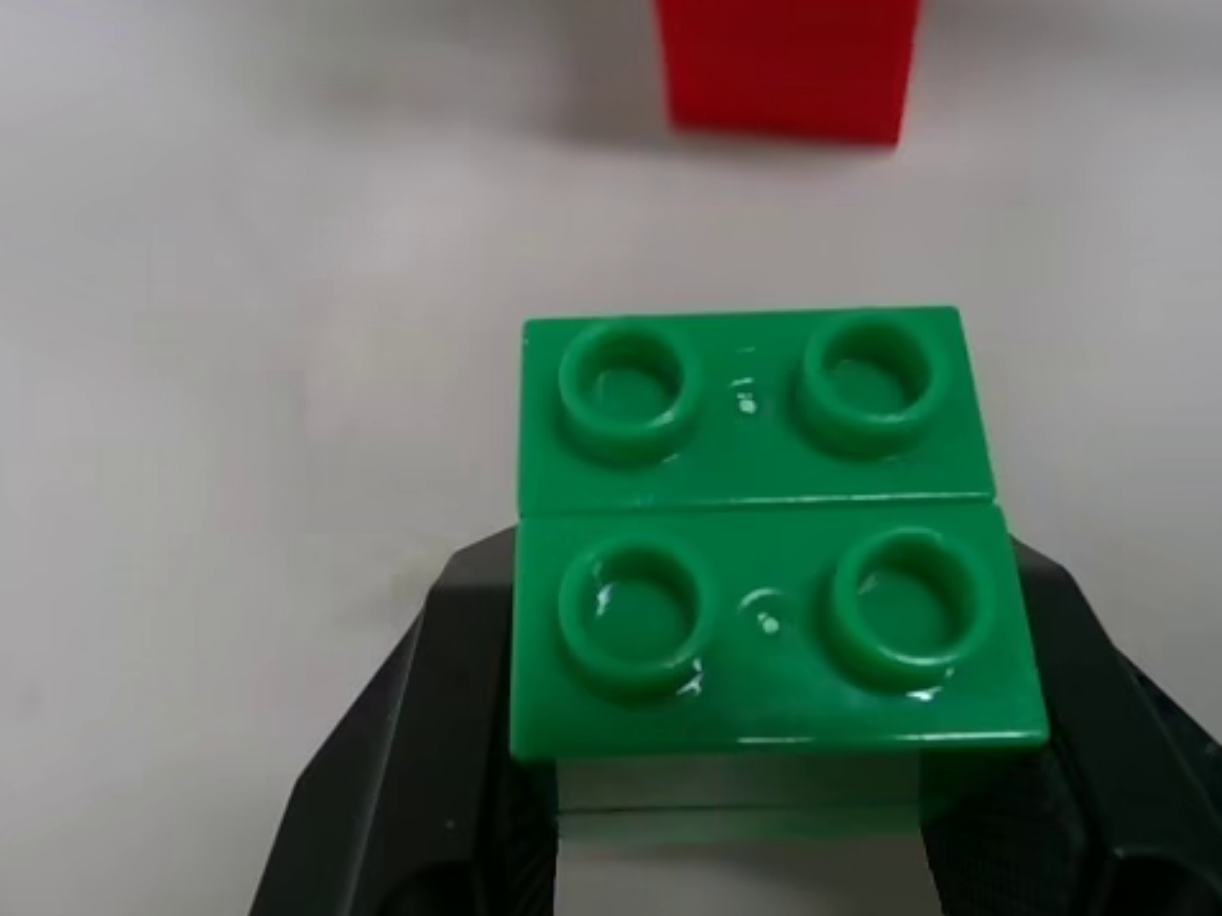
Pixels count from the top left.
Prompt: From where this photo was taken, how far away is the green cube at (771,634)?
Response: 6.7 cm

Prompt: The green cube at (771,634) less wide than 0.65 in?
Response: No

